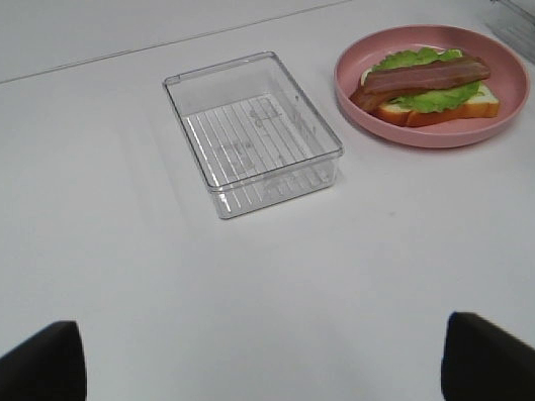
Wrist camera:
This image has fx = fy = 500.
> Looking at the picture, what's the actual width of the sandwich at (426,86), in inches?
Something like 5.7 inches.
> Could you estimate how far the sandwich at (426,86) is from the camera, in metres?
Depth: 0.536 metres.
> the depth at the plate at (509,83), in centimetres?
56.1 centimetres or so.
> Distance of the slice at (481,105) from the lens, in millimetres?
531 millimetres.
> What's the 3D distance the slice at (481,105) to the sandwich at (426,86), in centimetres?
Estimated: 6.1 centimetres.
